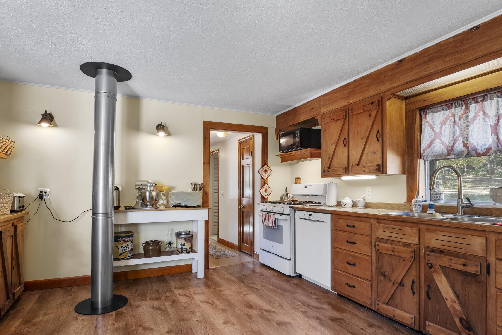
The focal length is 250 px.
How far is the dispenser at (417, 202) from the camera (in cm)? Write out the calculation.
Opposite edges: (417, 190), (417, 212)
True size ≈ 20.8 cm
Size in the image = 212 − 190 = 22 px
Distance from the camera = focal length × true size ÷ size in the image = 250 × 20.8 ÷ 22 = 236.4 cm
